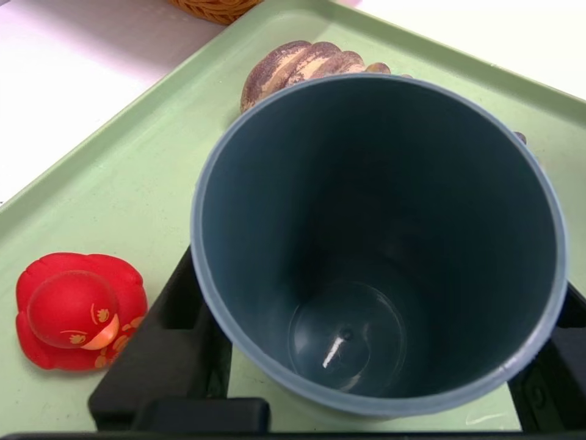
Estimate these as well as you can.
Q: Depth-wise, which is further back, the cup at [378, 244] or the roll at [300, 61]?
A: Seen from the camera, of the cup at [378, 244] and the roll at [300, 61] the further one is the roll.
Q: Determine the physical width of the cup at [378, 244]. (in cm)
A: Measured across, the cup at [378, 244] comes to 7 centimetres.
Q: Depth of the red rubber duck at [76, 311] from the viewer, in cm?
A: The red rubber duck at [76, 311] lies at roughly 13 centimetres from the camera.
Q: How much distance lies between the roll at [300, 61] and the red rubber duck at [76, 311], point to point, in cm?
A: The distance separating the roll at [300, 61] and the red rubber duck at [76, 311] is roughly 14 centimetres.
